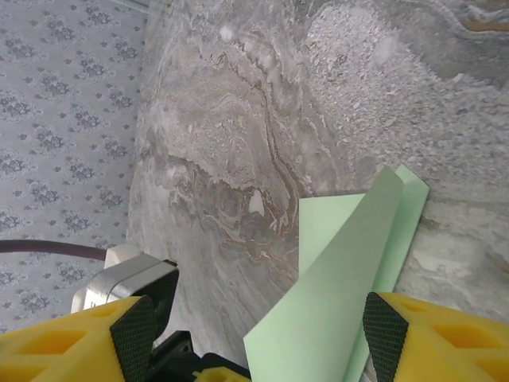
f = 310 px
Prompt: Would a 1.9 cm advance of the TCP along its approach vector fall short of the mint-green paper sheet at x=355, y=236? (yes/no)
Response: Yes

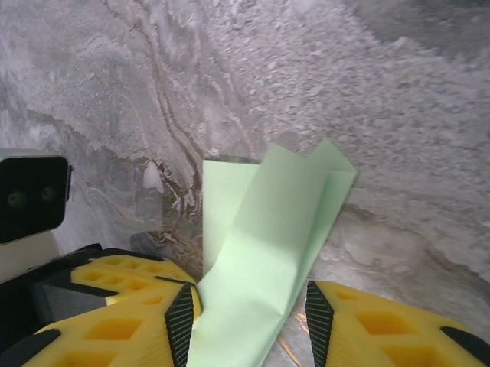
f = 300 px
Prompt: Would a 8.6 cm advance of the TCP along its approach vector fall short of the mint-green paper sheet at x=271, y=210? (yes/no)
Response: No

